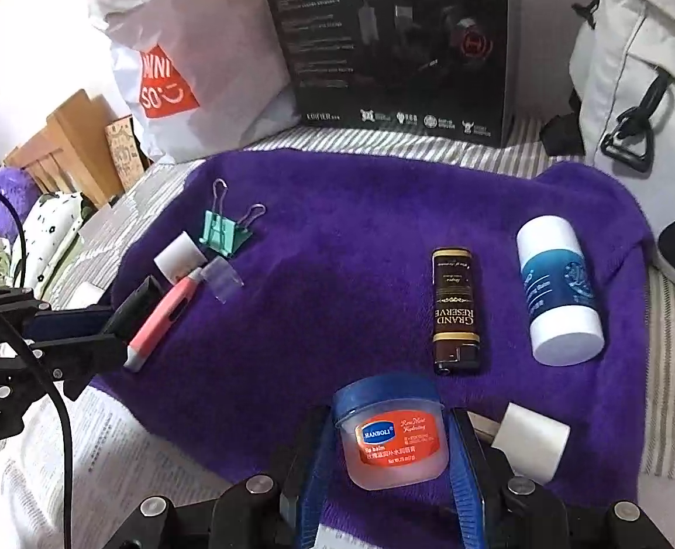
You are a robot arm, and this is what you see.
What is the distance between the camera and the white tube at 556,291? I need it in centimetres. No need to be exact. Answer in JSON.
=> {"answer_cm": 14}
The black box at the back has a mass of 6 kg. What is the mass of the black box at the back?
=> The black box at the back has a mass of 6 kg.
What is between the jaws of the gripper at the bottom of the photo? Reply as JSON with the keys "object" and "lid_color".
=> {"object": "small lip balm jar", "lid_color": "blue"}
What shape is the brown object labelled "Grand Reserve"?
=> It is a slim, elongated shape with a rounded-off rectangular outline.
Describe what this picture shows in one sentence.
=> A robot gripper works over a purple cloth scattered with small items, with a shopping bag, a black box and a pale bag in the background.
